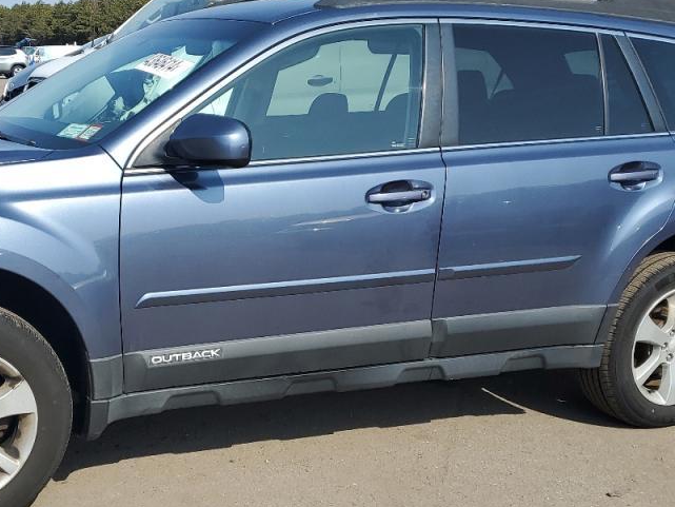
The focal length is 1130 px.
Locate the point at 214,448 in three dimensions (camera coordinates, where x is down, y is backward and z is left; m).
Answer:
(0.80, -4.58, 0.51)

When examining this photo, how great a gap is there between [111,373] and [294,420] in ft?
4.35

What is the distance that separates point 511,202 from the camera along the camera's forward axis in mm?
4502

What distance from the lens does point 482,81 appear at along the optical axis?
459 cm

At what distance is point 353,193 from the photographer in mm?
4175

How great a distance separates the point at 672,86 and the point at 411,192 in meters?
1.49

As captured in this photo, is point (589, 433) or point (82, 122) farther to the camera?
point (589, 433)

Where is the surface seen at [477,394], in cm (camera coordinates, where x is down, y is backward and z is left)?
(68, -551, -67)

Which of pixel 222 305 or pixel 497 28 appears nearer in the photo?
pixel 222 305

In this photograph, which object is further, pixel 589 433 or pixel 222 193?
pixel 589 433

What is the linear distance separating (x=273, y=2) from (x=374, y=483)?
1.99 m

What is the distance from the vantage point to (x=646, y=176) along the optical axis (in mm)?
4835

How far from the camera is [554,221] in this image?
15.1 ft

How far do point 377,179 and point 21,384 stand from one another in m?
1.51

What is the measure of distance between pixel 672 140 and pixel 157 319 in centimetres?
241

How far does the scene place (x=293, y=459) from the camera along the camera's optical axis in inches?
178

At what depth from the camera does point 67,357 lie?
393 centimetres

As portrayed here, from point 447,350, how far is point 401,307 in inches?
11.9

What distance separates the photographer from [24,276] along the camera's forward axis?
11.9 ft

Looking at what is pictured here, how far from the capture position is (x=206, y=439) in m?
4.69

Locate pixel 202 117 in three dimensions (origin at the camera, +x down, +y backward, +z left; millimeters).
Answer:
(-464, -3857, 461)
